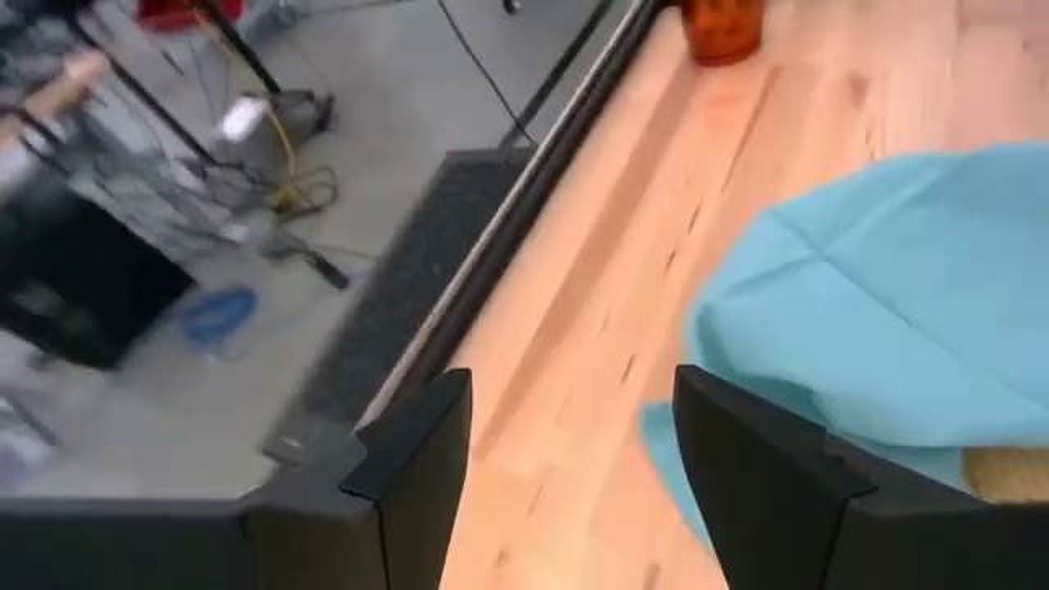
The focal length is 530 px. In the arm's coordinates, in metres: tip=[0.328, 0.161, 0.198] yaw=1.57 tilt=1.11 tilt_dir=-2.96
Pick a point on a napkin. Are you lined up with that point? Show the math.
Napkin: pixel (885, 312)
Spot straight below the gripper: below the image
Error right in the image ≈ 0.120 m
Error up in the image ≈ 0.109 m
Image right, in the arm's axes = (cos(yaw), sin(yaw)) = (cos(1.57), sin(1.57)) = (0.001, 1.000)
Image up, in the arm's axes = (-sin(yaw), cos(yaw)) = (-1.000, 0.001)
Move = error right × image right + error up × image up = 0.120 × (0.001, 1.000) + 0.109 × (-1.000, 0.001) = (-0.109, 0.120) m
Goal = tip + move = (0.328, 0.161) + (-0.109, 0.120) = (0.219, 0.281) m
Length of the move = √((-0.109)² + 0.120²) = 0.162 m
Lined up (within 0.02 m)? 0.162 ≥ 0.02, so no
